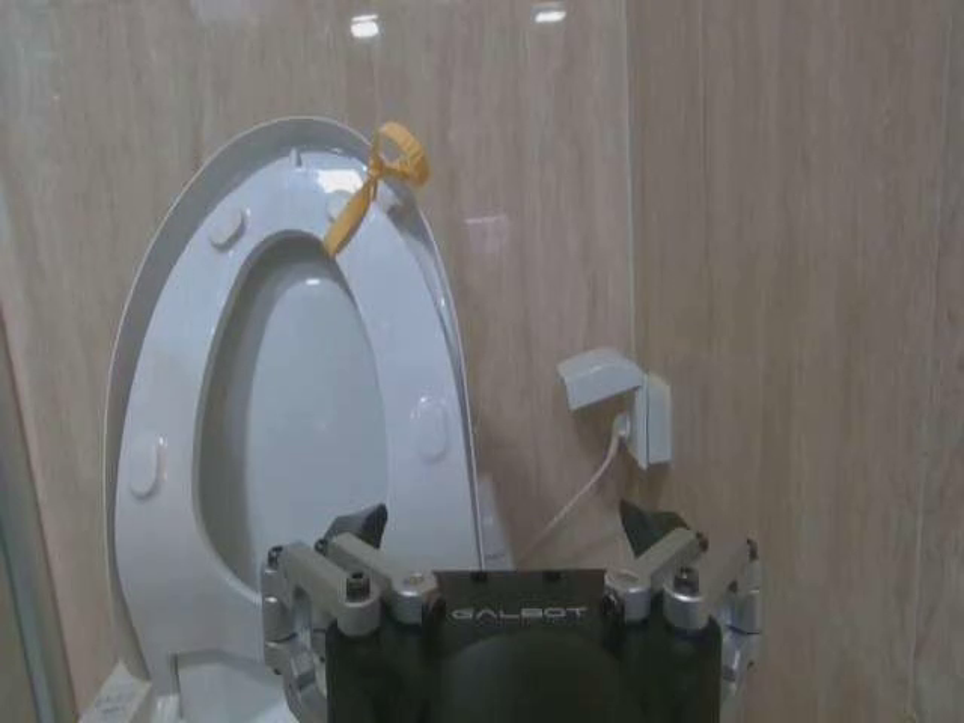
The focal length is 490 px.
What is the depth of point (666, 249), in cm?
66.9
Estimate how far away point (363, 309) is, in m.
0.513
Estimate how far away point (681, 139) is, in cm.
61.0
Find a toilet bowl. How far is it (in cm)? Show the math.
Location: (286, 390)
Endpoints: (104, 454), (464, 385)
Apparent size = √((464 - 104)² + (454 - 385)²) = 367 px
Physical size ≈ 39.6 cm
Distance = focal length × physical size / apparent size = 490 × 39.6 / 367 = 52.9 cm
